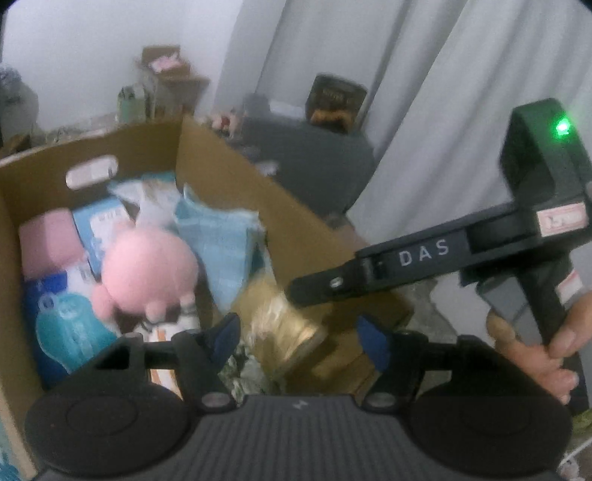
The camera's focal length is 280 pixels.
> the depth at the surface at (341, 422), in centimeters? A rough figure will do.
about 5 centimeters
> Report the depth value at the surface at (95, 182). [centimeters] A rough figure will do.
about 29 centimeters
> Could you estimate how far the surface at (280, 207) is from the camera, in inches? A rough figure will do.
about 12 inches
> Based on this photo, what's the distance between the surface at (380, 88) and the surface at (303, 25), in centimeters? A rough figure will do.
about 59 centimeters
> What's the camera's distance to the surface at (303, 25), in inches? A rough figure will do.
about 46 inches
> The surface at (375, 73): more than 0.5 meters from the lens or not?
yes
